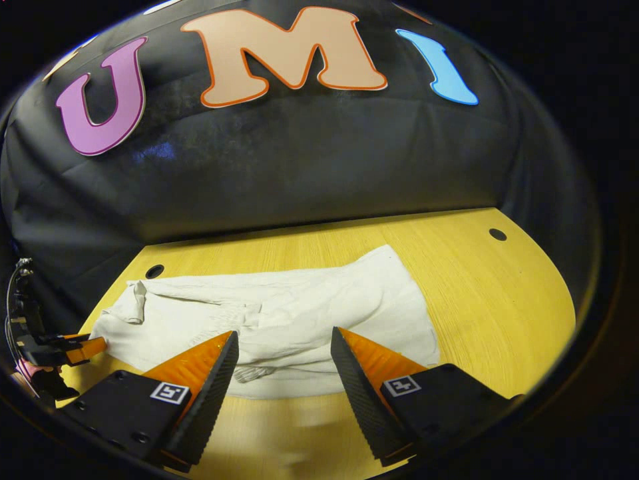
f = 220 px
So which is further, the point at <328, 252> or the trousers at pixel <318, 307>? the point at <328, 252>
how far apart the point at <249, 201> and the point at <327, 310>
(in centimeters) about 29.9 cm
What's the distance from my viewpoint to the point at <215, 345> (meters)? about 0.112 m
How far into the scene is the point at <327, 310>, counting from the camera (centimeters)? about 25.2 cm
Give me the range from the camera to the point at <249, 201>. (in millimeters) about 422 mm
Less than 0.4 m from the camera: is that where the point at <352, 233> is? nope
